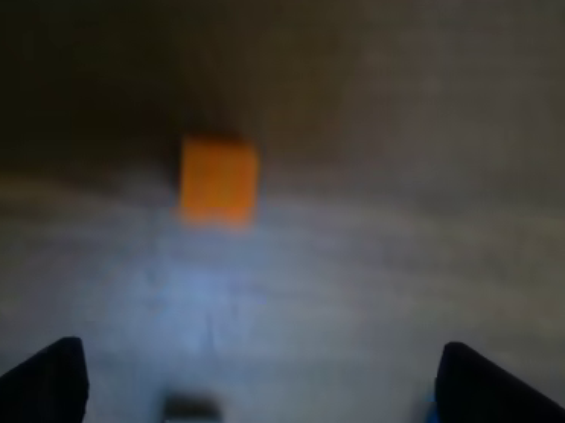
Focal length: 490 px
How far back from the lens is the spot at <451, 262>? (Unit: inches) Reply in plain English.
Somewhere near 8.9 inches.
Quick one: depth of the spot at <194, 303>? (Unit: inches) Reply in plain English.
Close to 8.1 inches.
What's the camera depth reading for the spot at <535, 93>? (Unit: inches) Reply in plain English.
The camera is 8.6 inches from the spot at <535, 93>.
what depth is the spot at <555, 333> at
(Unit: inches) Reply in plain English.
9.6 inches or so.
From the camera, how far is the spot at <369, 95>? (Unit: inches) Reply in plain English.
Its depth is about 8.0 inches.
